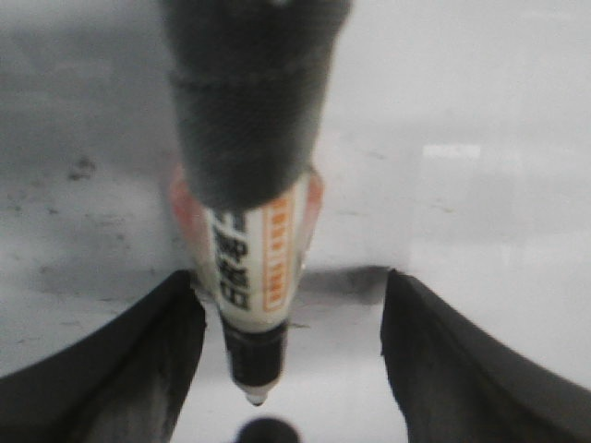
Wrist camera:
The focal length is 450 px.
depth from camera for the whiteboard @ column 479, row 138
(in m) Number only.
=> 0.090
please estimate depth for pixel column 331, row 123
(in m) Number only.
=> 0.086
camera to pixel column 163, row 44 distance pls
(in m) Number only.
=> 0.073
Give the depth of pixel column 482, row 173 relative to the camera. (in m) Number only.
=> 0.097
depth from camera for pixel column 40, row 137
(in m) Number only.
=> 0.085
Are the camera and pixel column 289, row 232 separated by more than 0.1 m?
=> no
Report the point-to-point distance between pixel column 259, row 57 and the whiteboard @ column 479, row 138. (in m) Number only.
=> 0.048
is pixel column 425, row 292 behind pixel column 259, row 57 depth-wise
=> yes
